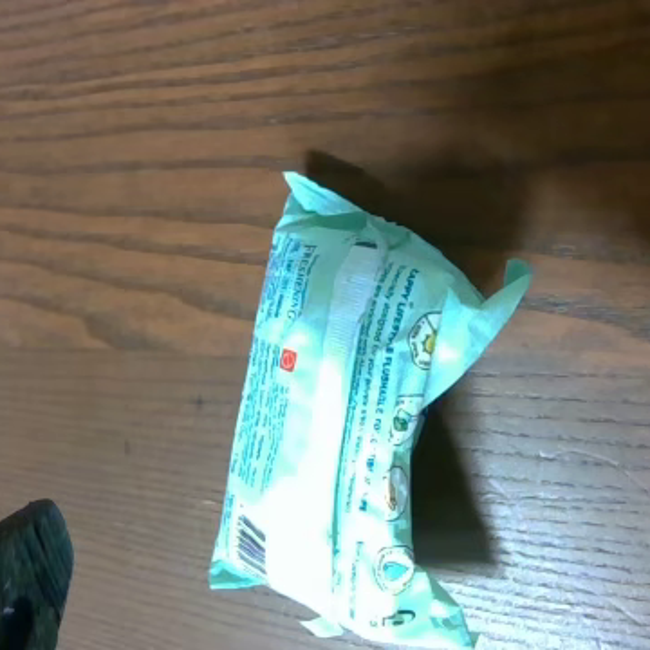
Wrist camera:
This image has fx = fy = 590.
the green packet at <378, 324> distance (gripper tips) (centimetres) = 4.9
